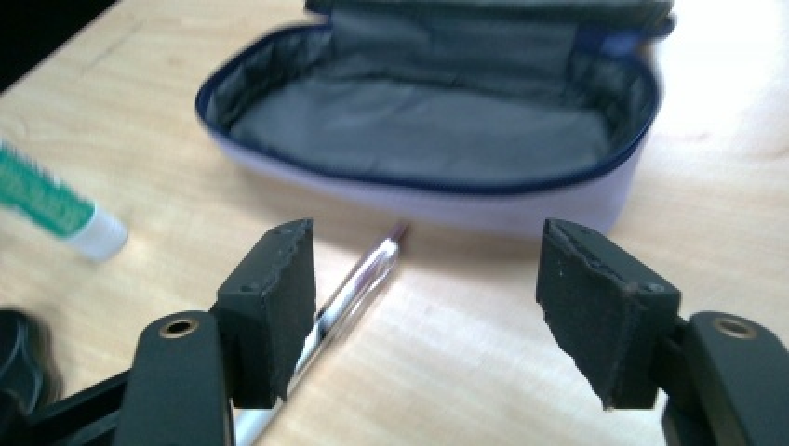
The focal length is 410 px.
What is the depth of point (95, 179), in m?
0.28
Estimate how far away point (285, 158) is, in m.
0.20
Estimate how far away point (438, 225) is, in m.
0.20
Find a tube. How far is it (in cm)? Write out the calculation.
Pixel: (56, 210)
Endpoints: (39, 226), (66, 186)
Span in the image = √((66 - 39)² + (226 - 186)²) = 48 px
True span ≈ 2.4 cm
Distance from the camera = focal length × true span / span in the image = 410 × 2.4 / 48 = 20.5 cm
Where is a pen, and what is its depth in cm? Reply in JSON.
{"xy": [360, 279], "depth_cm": 19.2}
